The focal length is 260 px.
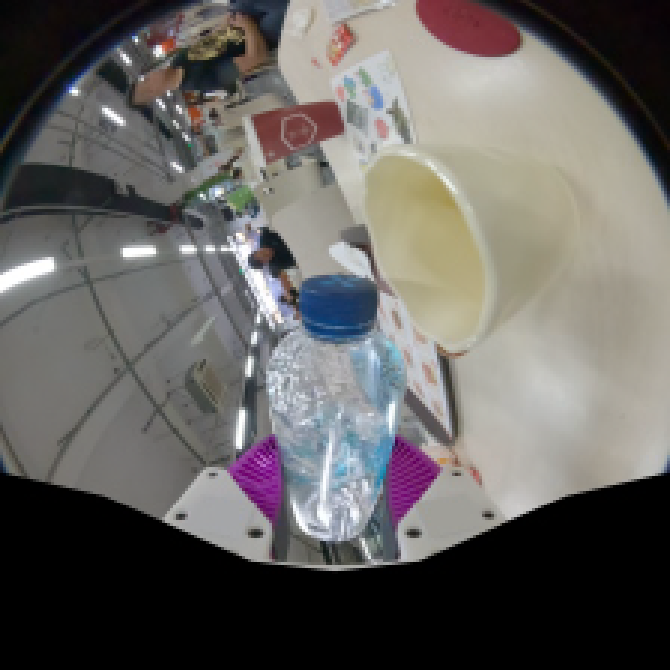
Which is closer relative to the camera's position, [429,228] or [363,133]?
[429,228]

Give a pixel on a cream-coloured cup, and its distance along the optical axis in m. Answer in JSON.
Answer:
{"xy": [480, 234], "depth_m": 0.063}

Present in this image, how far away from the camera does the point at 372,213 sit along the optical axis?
12.8 cm

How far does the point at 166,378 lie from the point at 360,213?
15.852 ft

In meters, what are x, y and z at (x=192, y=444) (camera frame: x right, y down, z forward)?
(-2.647, 2.037, 3.961)

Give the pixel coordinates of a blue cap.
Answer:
(339, 300)

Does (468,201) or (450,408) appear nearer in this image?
(468,201)

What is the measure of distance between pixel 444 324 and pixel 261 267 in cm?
254.4

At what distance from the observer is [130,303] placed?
138.40 inches

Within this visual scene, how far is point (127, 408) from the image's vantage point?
2.726m

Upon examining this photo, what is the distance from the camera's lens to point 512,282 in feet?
0.241

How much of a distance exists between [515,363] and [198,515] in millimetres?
259

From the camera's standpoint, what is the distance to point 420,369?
46.6 centimetres

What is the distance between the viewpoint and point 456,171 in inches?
2.50

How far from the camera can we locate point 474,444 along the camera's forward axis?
1.195 ft

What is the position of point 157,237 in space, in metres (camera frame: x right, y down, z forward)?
(-4.424, -2.359, 4.962)

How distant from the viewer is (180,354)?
467.6 centimetres

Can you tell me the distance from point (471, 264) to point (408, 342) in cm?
34.2

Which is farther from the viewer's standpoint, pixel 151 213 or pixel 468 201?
pixel 151 213

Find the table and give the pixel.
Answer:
[566, 366]
